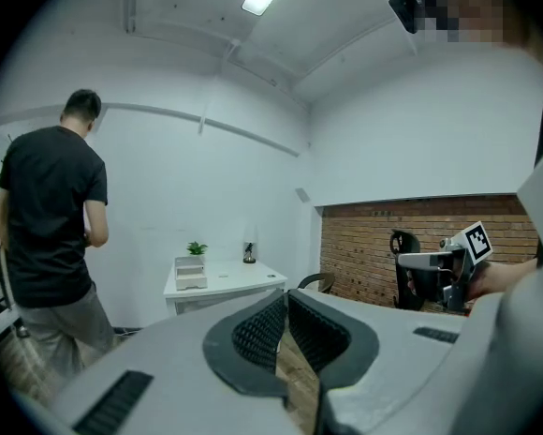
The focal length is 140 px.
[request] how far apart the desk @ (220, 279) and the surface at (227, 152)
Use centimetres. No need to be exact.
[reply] Roughly 123 cm
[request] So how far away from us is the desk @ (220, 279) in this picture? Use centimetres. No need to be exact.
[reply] Roughly 90 cm
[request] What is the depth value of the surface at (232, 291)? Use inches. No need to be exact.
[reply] Roughly 31 in
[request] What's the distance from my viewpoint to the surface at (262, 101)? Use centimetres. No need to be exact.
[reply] Roughly 157 cm
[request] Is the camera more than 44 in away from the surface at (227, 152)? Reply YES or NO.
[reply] YES
